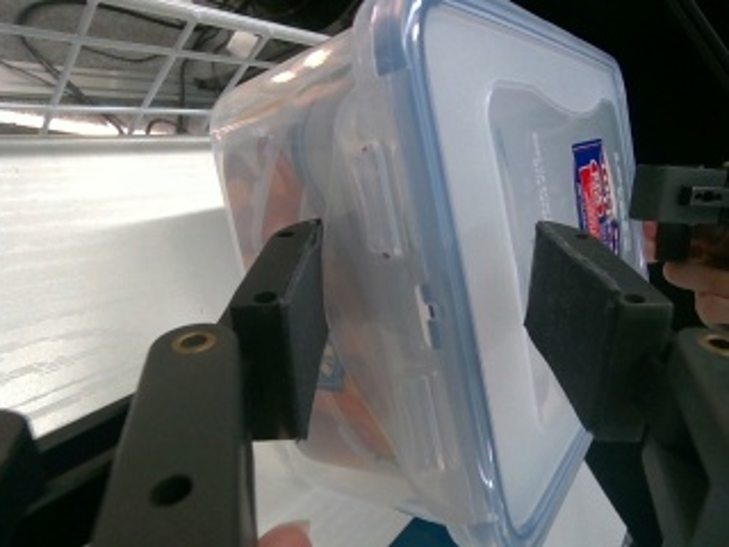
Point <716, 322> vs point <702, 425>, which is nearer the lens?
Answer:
Point <702, 425>.
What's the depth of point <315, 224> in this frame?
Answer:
12.2 cm.
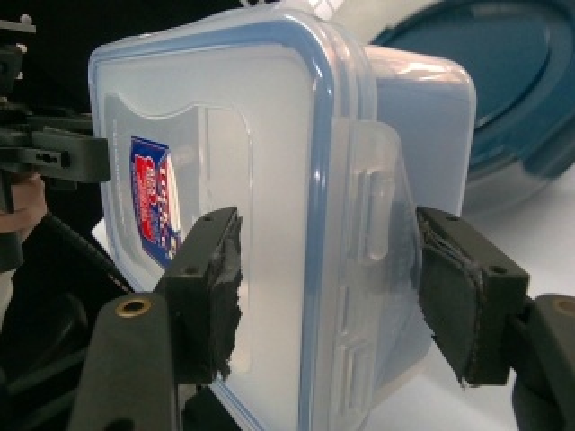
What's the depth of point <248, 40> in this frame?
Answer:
9.0 cm.
